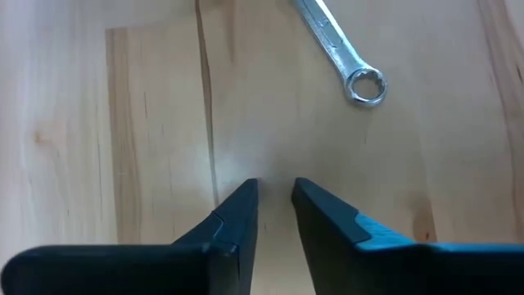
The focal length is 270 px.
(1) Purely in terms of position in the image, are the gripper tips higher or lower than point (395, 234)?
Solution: higher
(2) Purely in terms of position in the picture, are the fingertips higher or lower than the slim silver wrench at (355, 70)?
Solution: lower
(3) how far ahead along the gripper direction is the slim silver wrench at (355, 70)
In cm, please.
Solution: approx. 2 centimeters
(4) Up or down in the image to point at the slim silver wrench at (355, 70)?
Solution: up
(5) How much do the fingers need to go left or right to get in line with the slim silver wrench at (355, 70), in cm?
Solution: right 3 centimeters
